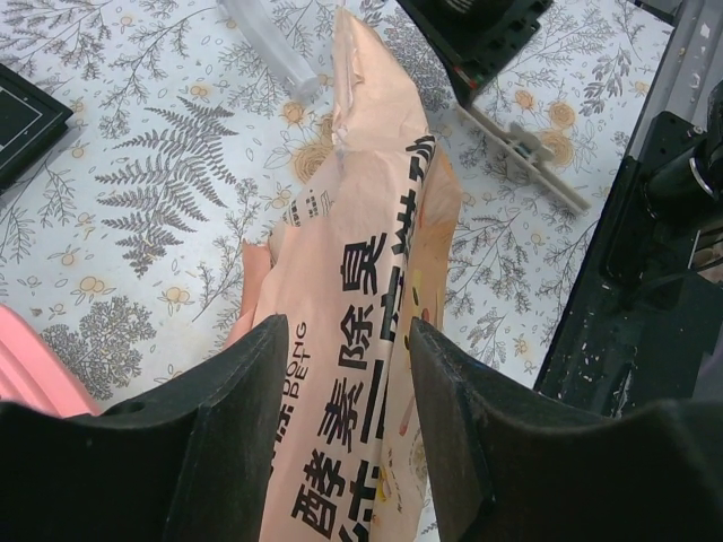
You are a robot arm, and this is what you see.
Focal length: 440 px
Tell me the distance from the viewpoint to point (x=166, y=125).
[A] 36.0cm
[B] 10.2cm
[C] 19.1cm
[A] 36.0cm
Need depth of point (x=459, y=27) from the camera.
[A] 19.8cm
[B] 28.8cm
[B] 28.8cm
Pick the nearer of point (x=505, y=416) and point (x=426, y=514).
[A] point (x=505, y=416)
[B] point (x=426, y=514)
[A] point (x=505, y=416)
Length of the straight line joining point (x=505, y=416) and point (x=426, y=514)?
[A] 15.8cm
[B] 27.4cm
[B] 27.4cm
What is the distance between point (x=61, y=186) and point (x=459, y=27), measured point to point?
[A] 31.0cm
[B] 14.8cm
[A] 31.0cm
